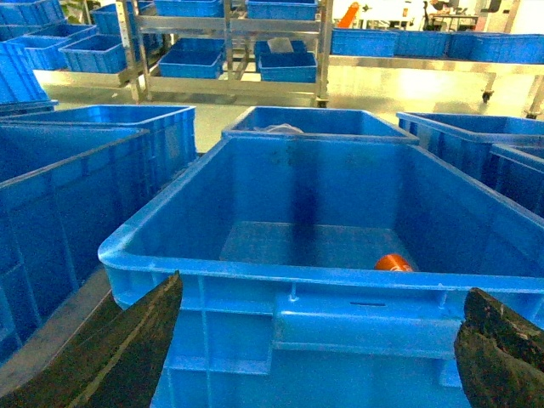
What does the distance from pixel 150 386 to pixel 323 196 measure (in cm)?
53.0

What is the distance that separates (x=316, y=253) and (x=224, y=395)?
1.063 feet

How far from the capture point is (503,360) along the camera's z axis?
0.076 m

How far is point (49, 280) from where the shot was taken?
365 millimetres

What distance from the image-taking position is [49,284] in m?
0.365

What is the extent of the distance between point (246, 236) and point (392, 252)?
0.767 ft

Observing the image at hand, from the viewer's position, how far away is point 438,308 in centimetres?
18.3

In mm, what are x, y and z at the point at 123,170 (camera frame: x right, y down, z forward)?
(-240, -65, 529)

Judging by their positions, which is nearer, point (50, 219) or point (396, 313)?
point (396, 313)

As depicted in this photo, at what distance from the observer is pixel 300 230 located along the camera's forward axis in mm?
592

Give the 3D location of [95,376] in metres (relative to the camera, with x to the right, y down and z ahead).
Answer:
(-0.034, 0.031, 0.064)

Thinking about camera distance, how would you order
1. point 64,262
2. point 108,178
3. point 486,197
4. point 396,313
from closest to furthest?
point 396,313 < point 486,197 < point 64,262 < point 108,178

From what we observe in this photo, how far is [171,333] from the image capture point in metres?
0.100

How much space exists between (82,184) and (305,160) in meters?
0.334

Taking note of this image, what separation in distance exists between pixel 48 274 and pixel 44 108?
835 millimetres

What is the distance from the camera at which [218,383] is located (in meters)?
0.222

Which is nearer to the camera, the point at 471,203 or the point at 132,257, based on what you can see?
the point at 132,257

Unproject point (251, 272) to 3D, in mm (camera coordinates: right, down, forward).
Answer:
(-14, 32, 181)

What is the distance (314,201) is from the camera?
0.601 metres

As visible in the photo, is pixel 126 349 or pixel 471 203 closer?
pixel 126 349

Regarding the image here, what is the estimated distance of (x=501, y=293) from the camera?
0.612ft

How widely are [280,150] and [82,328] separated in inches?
14.89

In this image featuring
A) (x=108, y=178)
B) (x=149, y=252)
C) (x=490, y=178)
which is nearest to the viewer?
(x=149, y=252)
